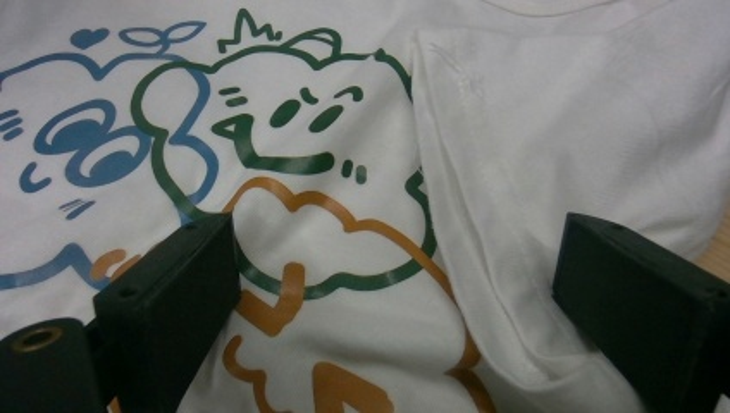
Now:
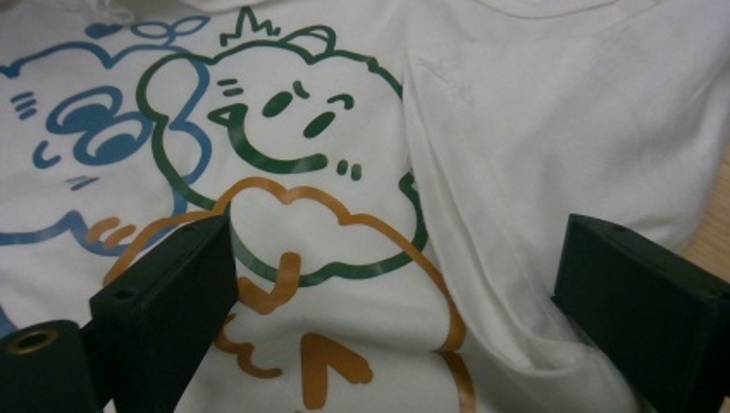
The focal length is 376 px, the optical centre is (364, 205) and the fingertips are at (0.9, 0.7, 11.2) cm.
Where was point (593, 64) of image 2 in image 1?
[605, 63]
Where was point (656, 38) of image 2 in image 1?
[671, 35]
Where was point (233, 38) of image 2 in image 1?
[232, 44]
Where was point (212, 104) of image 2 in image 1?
[215, 115]
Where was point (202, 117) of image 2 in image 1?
[205, 130]
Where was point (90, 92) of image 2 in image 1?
[80, 107]
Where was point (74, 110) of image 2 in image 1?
[64, 128]
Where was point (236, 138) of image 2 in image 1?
[244, 151]
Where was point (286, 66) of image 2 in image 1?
[291, 72]
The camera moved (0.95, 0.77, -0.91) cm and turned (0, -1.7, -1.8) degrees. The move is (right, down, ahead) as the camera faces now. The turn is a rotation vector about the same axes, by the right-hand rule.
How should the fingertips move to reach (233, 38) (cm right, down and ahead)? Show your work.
In image 1: (232, 44)
Lens distortion: small
Without the rotation = (232, 44) rotated by (0, 1.7, 1.8) degrees = (249, 42)
Parallax in x = 249 - 233 = 16 px
Pixels from centre = 249 - 364 = -115 px
Depth = (focal length * move right - pixels from centre * move ahead) / parallax = (376 * 0.95 - (-115) * (-0.91)) / 16 = (357.2 - 104.65) / 16 = 252.55 / 16 = 15.8 cm
Right of the camera = (x - centre x) * depth / focal length = (233 - 364) * 15.8 / 376 = -5.5 cm
Down from the camera = (y - centre y) * depth / focal length = (38 - 205) * 15.8 / 376 = -7.0 cm
Offset = (right, down, depth) - fingertips = (-5.5, -7.0, 15.8) - (0.9, 0.7, 11.2) = (-6.4, -7.7, 4.6) cm
Would the fingertips close on that exact spot? no
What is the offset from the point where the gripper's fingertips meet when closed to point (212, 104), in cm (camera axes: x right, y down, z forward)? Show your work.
In image 1: (215, 115)
Lens distortion: small
Without the rotation = (215, 115) rotated by (0, 1.7, 1.8) degrees = (231, 112)
Parallax in x = 231 - 212 = 19 px
Pixels from centre = 231 - 364 = -133 px
Depth = (focal length * move right - pixels from centre * move ahead) / parallax = (376 * 0.95 - (-133) * (-0.91)) / 19 = (357.2 - 121.03) / 19 = 236.17 / 19 = 12.4 cm
Right of the camera = (x - centre x) * depth / focal length = (212 - 364) * 12.4 / 376 = -5.0 cm
Down from the camera = (y - centre y) * depth / focal length = (104 - 205) * 12.4 / 376 = -3.3 cm
Offset = (right, down, depth) - fingertips = (-5.0, -3.3, 12.4) - (0.9, 0.7, 11.2) = (-5.9, -4.0, 1.2) cm
Would the fingertips close on that exact spot? no
